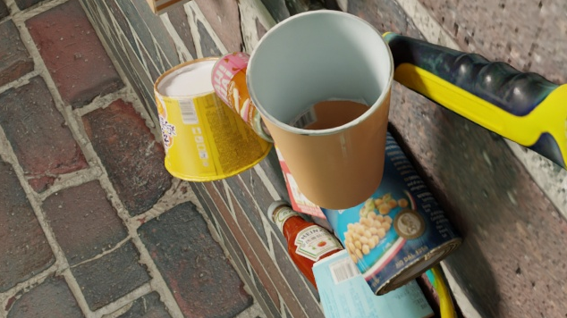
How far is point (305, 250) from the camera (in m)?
0.987
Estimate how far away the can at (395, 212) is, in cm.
59.2
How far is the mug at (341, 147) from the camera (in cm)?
48.5
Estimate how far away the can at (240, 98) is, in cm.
83.8
